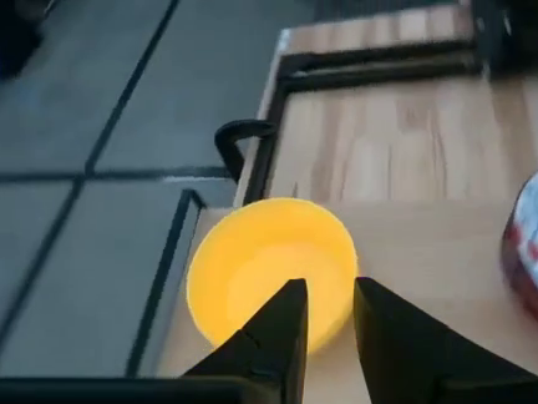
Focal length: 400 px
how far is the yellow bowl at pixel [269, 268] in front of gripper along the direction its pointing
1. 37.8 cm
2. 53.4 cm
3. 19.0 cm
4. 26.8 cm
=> 3
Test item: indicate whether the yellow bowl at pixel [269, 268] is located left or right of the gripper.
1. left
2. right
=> 1
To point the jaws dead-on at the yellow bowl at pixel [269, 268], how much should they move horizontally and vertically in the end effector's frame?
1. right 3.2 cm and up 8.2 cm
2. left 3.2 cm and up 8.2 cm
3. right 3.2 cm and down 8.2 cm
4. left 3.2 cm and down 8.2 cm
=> 4
